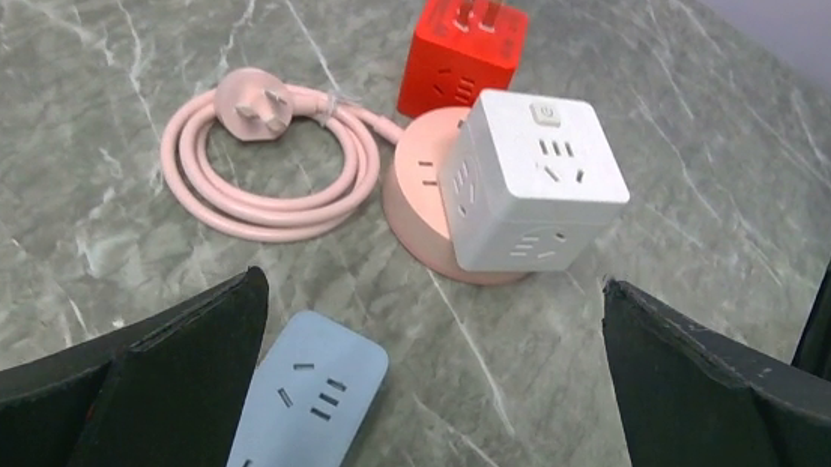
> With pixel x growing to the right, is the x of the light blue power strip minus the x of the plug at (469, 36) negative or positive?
negative
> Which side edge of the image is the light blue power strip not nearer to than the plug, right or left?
right
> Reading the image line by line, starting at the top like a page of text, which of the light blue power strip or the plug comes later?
the light blue power strip
